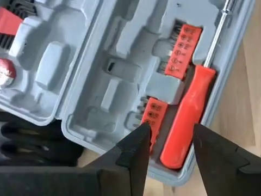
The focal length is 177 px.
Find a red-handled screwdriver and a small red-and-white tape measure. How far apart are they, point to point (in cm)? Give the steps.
Red-handled screwdriver: at (184, 128), depth ~ 14.5 cm
Small red-and-white tape measure: at (3, 72), depth ~ 18.4 cm
Difference across the image ~ 19.2 cm
Depth difference = 18.4 - 14.5 = 3.9 cm
Distance = sqrt(difference across the image**2 + depth difference**2) = sqrt(19.2**2 + 3.9**2) = 19.6 cm
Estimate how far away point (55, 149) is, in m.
0.174
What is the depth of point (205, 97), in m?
0.146
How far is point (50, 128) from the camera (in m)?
0.175
